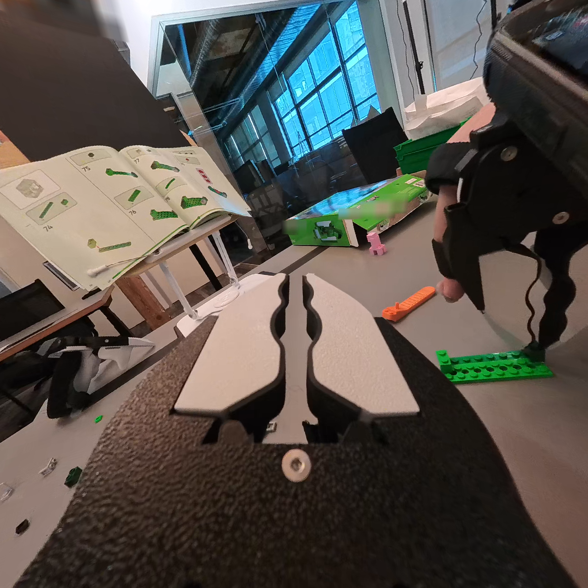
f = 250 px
Work out how far the point at (x=460, y=10) is from the camera's viewpoint. Give it in meters. Use a full sentence. -> From where the picture was taken, the point at (x=460, y=10) is about 2.9 m away.
please estimate depth for the point at (x=111, y=116)
Give it in meters. Use a full sentence. -> Relative to the camera, the point at (x=111, y=116) sits at a depth of 0.4 m.
Find the depth of the point at (x=390, y=36). Give it in meters. Use a full sentence. -> In this image, the depth of the point at (x=390, y=36) is roughly 3.3 m.
